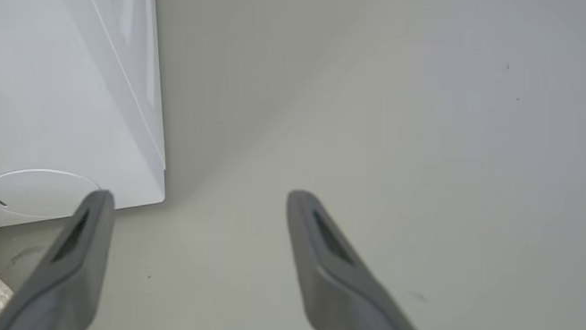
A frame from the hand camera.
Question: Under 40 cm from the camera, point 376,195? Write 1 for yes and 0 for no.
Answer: 0

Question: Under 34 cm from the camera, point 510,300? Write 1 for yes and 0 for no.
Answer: 0

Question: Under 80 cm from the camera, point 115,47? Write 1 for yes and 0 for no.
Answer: 1

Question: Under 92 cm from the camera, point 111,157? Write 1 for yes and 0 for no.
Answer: 1

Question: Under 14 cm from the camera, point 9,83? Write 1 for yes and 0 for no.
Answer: 0

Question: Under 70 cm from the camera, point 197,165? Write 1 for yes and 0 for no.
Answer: 1

